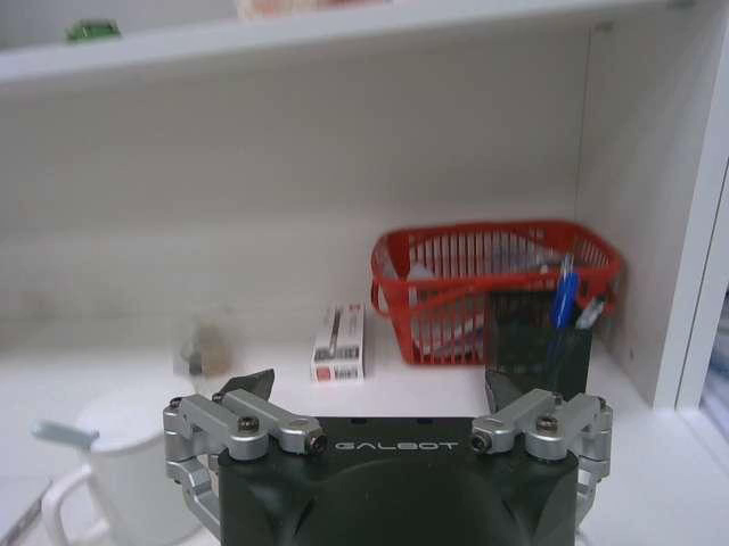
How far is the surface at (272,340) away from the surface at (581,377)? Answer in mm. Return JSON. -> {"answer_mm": 371}
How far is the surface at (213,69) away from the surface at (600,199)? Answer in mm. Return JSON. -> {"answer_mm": 433}
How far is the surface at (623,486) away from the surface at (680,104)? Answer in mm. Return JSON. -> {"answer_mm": 292}
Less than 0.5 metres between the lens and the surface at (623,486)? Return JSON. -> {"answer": true}
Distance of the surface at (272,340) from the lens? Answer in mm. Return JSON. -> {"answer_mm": 585}
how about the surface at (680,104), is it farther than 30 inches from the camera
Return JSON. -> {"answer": false}
